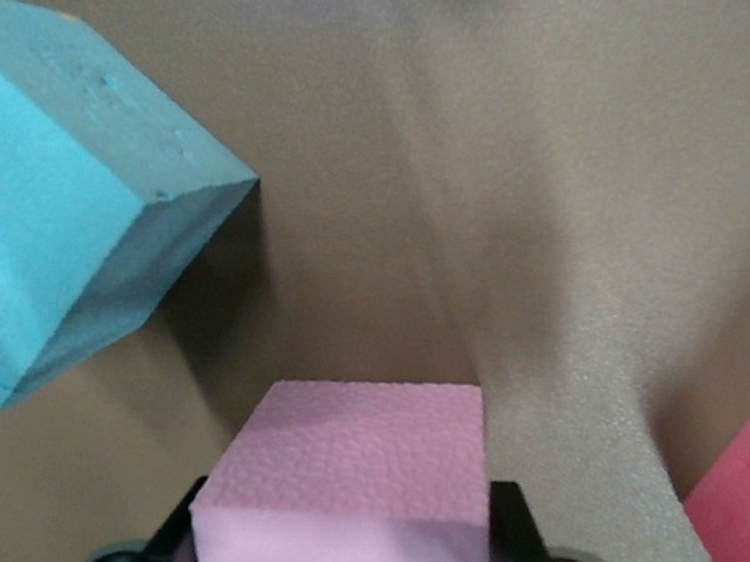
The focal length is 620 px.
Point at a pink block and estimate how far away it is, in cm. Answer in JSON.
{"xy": [339, 513], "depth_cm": 11.9}
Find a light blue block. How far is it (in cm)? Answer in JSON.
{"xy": [53, 191], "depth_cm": 10.9}
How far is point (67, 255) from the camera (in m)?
0.113
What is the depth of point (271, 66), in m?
0.156
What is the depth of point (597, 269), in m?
0.160
